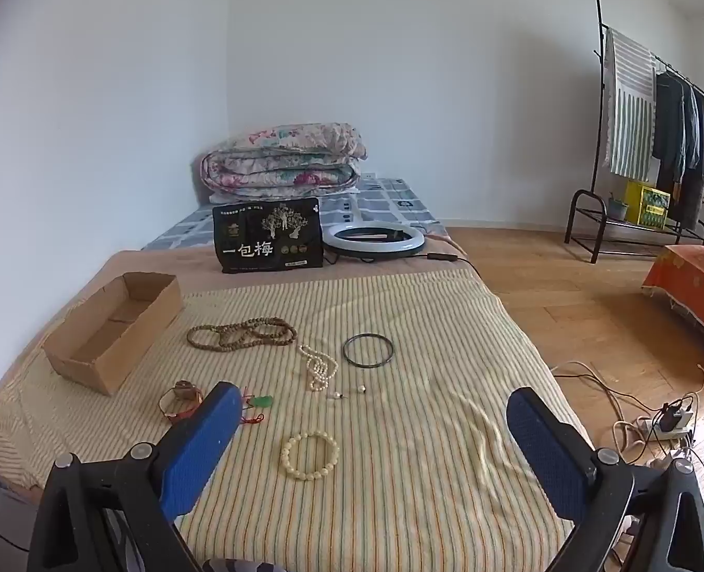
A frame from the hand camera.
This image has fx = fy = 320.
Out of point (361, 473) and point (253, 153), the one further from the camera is point (253, 153).
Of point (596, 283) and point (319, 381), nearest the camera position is point (319, 381).
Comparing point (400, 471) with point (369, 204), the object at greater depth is point (369, 204).
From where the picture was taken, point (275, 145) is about 125 cm away.
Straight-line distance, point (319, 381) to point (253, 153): 119 cm.
